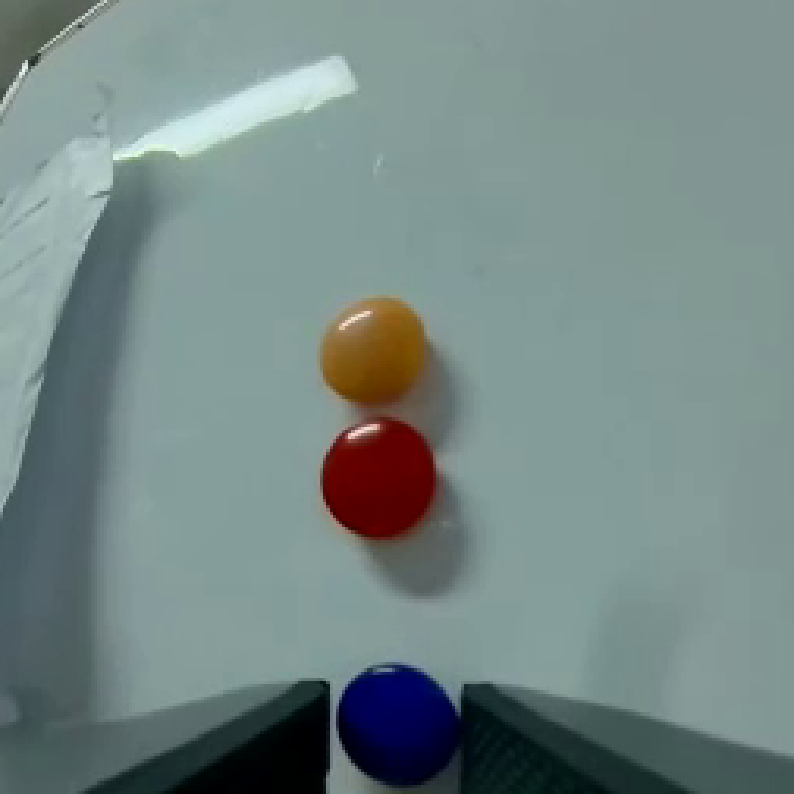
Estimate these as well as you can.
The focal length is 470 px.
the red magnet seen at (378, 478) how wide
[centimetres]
2.8 cm.
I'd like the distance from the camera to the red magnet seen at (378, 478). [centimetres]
11.1 cm.
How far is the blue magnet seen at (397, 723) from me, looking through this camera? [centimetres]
10.8 cm.
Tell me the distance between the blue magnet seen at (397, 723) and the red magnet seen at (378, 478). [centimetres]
6.0 cm.
